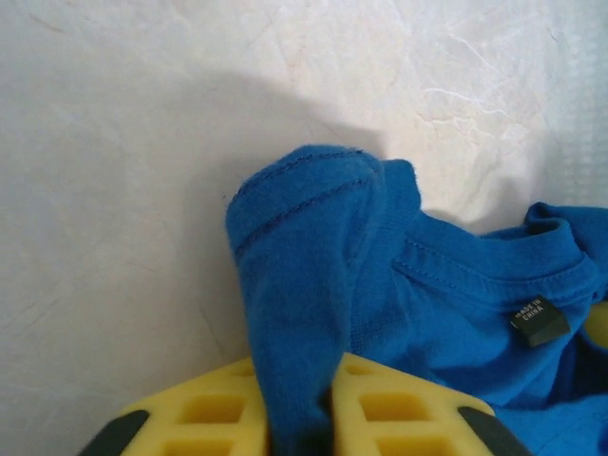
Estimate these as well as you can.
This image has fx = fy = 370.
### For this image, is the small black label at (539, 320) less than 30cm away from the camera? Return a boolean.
True

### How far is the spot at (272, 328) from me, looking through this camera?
6.5cm

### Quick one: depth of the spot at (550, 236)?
13.2cm

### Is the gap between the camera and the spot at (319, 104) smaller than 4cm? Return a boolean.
False

